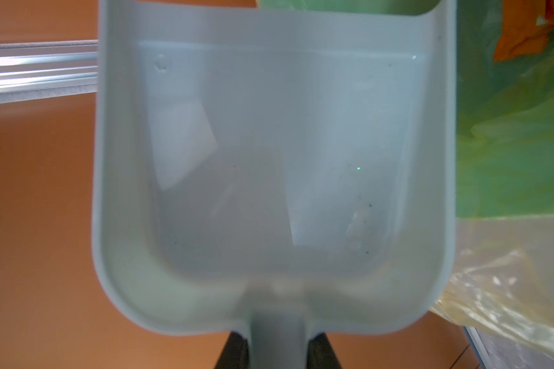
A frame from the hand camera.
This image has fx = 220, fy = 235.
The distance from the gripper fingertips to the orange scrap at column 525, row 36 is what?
about 29.7 centimeters
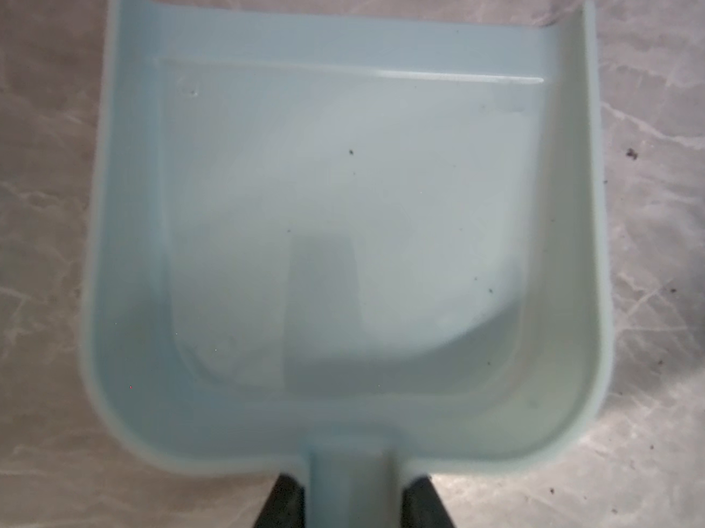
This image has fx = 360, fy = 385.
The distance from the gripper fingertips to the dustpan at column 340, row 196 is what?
about 7.0 centimeters
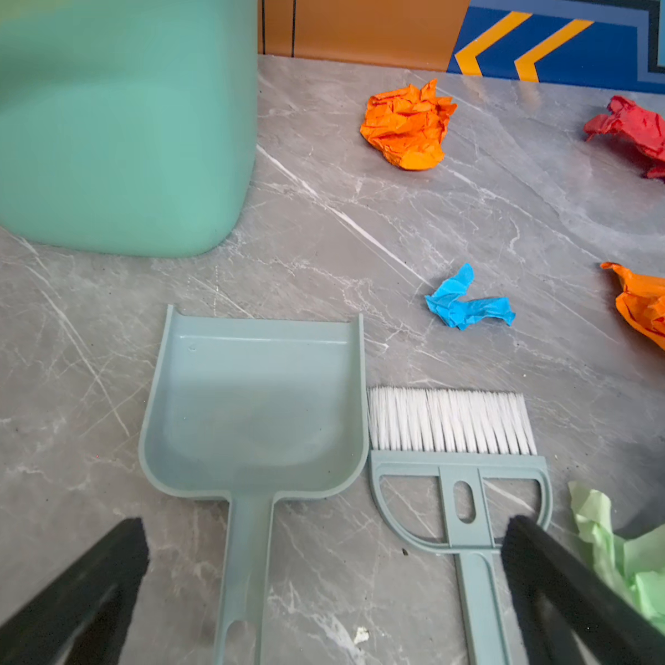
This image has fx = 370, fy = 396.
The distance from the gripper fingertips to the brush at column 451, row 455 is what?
about 15.5 centimeters
